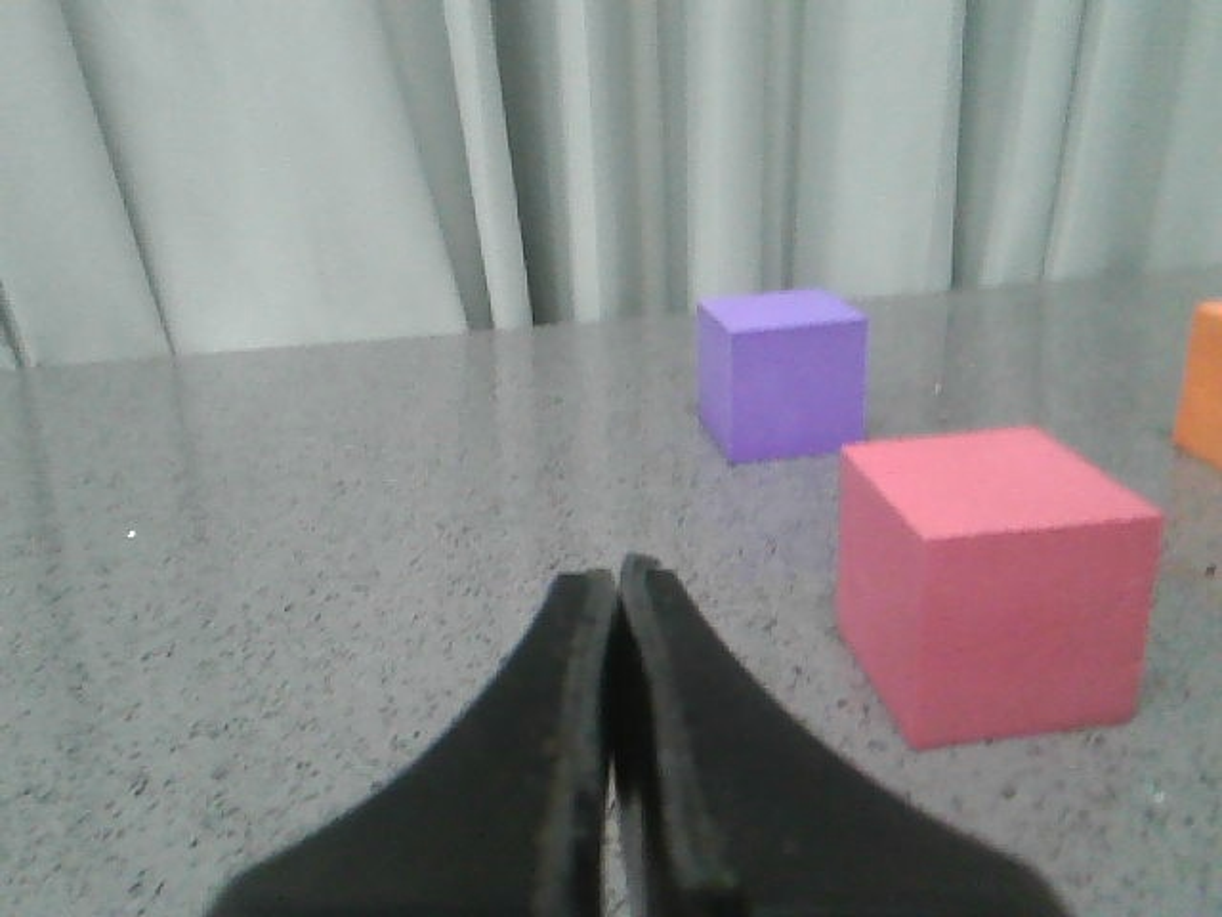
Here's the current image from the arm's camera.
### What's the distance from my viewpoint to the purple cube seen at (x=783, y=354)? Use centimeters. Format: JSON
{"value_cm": 39.8}

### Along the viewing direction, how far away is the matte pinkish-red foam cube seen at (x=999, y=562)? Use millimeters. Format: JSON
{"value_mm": 224}

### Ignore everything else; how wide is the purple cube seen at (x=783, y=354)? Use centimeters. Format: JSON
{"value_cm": 7.8}

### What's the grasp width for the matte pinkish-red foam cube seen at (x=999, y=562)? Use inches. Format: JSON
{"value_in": 3.4}

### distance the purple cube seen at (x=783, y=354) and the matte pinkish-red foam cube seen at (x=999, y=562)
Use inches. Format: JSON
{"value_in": 7.3}

